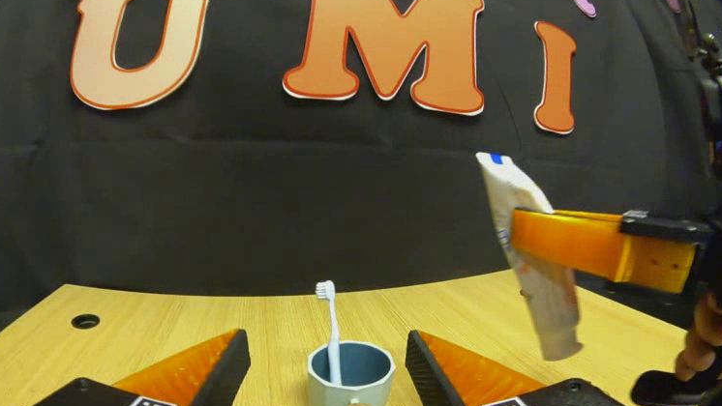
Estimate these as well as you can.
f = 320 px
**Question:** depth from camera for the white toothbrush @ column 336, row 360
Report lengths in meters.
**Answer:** The camera is separated from the white toothbrush @ column 336, row 360 by 0.272 meters.

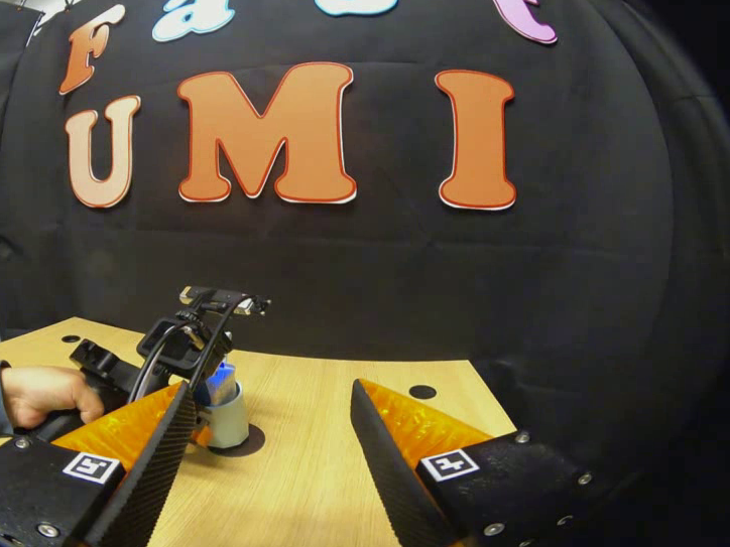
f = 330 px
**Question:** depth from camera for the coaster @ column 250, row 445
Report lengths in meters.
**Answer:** The camera is separated from the coaster @ column 250, row 445 by 0.362 meters.

